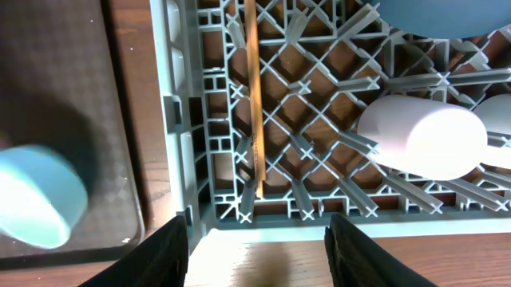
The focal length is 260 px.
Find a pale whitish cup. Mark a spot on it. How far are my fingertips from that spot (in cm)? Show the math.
Where the fingertips would meet: pixel (252, 237), depth: about 9.5 cm
Pale whitish cup: pixel (428, 132), depth: about 18.8 cm
Forward = object depth - fingertip depth = 18.8 - 9.5 = 9.3 cm
Right of the fingertips: about 12.8 cm
Down from the fingertips: about -4.2 cm
Total distance = sqrt(forward^2 + right^2 + down^2) = sqrt(9.3^2 + 12.8^2 + (-4.2)^2) = 16.4 cm
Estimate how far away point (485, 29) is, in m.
0.212
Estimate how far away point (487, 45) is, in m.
0.264
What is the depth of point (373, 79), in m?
0.205
